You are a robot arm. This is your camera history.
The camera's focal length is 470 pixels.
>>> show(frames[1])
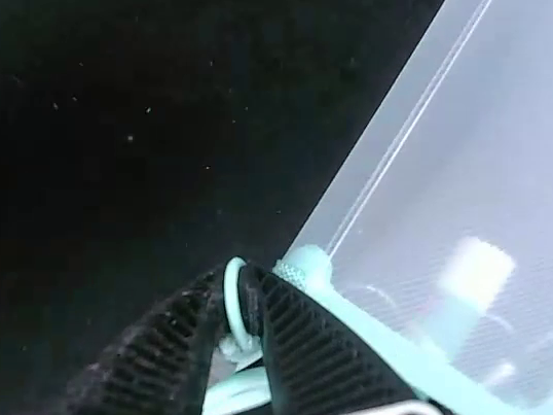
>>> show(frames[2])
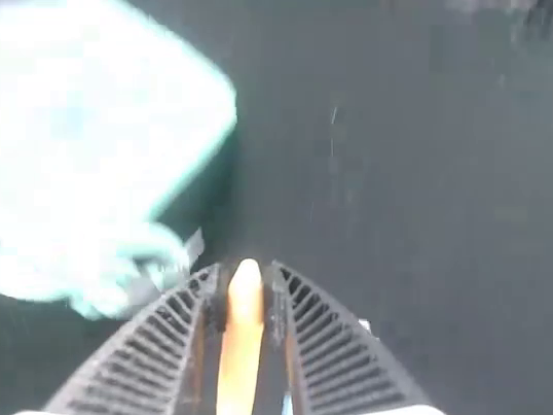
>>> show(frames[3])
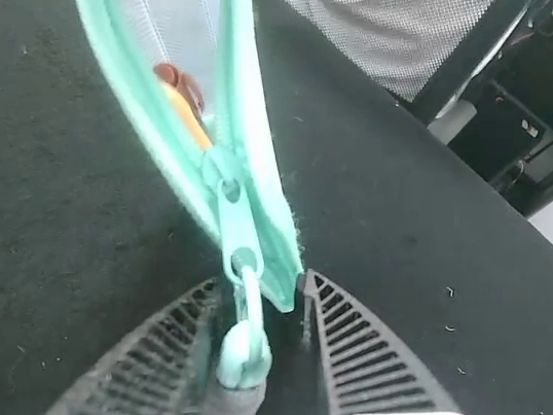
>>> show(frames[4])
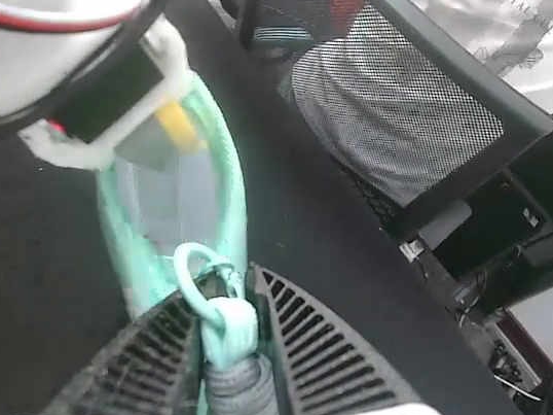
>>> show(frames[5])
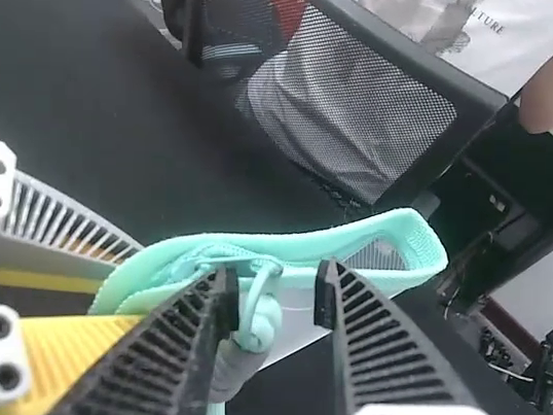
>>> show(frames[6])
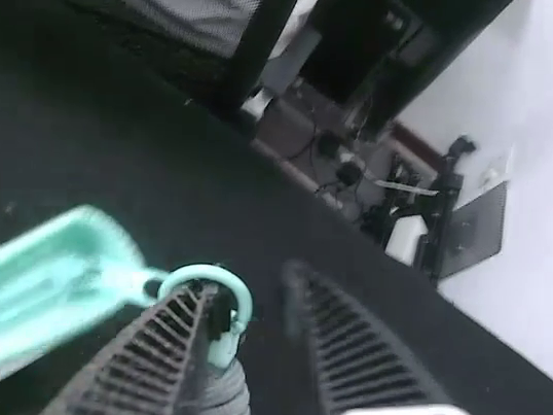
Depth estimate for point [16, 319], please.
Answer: 142 millimetres
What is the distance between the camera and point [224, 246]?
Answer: 387 millimetres
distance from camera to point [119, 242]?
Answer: 152 millimetres
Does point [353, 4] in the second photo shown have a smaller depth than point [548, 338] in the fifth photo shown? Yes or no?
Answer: yes
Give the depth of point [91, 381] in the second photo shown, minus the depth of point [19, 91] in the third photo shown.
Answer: -223 millimetres
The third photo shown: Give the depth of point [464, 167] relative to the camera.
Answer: 475 millimetres
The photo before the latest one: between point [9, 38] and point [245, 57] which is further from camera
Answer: point [245, 57]
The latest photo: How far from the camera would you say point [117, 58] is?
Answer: 444 millimetres
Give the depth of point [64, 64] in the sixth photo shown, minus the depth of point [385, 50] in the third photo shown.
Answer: -297 millimetres
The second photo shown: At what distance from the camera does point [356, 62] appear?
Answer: 390 millimetres
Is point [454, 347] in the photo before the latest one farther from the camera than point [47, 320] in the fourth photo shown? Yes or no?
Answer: yes
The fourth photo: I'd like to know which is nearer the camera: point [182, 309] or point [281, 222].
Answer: point [182, 309]
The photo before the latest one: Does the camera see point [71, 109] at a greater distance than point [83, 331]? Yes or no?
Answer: yes
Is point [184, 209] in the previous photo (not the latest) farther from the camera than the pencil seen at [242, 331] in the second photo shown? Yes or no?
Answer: yes
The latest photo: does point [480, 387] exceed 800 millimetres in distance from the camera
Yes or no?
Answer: no
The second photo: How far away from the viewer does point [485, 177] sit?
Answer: 378 millimetres
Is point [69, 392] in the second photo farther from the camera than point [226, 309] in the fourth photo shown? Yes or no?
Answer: no
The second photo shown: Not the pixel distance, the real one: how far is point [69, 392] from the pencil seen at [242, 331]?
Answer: 50 millimetres
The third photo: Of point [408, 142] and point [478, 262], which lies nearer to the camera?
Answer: point [478, 262]
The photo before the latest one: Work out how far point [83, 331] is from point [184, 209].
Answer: 317 millimetres
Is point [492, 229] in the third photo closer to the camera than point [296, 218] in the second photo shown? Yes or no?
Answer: no
